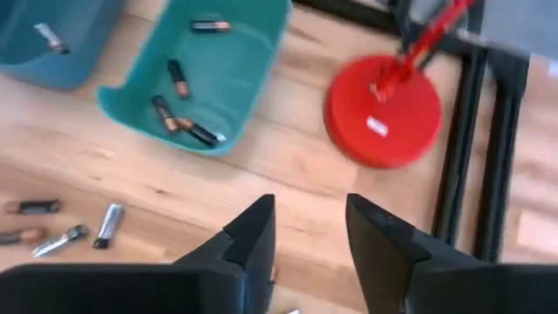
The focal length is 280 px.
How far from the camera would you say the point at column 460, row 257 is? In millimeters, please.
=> ~61 mm.
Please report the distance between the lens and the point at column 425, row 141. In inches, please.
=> ~13.5 in.
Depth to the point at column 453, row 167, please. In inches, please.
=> ~14.0 in.
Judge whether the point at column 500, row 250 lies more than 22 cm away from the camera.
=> Yep.
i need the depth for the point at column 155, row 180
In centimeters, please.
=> ~33.3 cm.
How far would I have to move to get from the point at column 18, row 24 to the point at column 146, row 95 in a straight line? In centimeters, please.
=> ~18.8 cm.
